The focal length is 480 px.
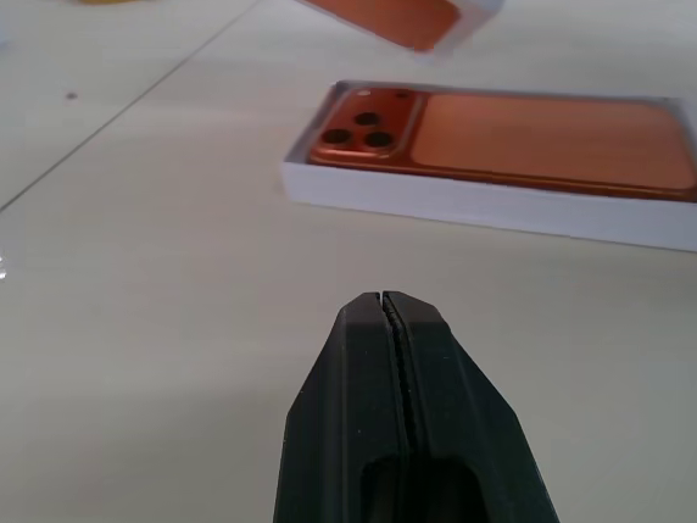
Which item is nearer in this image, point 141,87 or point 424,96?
point 424,96

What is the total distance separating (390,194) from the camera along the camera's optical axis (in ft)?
0.671

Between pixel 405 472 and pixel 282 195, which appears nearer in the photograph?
pixel 405 472

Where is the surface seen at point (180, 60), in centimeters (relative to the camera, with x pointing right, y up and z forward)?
(-12.7, 15.3, 36.1)

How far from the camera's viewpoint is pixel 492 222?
20.0cm

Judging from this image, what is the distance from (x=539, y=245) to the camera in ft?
0.629

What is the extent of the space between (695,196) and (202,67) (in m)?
0.312

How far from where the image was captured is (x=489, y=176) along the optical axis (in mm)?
194

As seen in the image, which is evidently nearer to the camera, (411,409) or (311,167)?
(411,409)

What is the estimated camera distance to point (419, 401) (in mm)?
63

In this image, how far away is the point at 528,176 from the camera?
7.56 inches

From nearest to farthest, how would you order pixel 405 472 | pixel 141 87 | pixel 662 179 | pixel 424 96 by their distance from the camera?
pixel 405 472 → pixel 662 179 → pixel 424 96 → pixel 141 87

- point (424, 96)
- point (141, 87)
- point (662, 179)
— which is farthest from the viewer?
point (141, 87)

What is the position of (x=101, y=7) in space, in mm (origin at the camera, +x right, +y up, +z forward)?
(-256, 263, 489)

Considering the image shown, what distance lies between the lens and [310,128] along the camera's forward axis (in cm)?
23.3

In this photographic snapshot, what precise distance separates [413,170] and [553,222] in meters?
0.059

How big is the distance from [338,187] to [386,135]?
33 mm

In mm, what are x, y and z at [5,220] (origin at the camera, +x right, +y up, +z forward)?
(-163, 20, 222)

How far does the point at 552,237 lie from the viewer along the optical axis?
0.195 metres

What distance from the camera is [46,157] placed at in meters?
0.264

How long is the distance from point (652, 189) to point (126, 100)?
30.2cm

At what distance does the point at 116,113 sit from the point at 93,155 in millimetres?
51

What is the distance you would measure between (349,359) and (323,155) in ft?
0.502
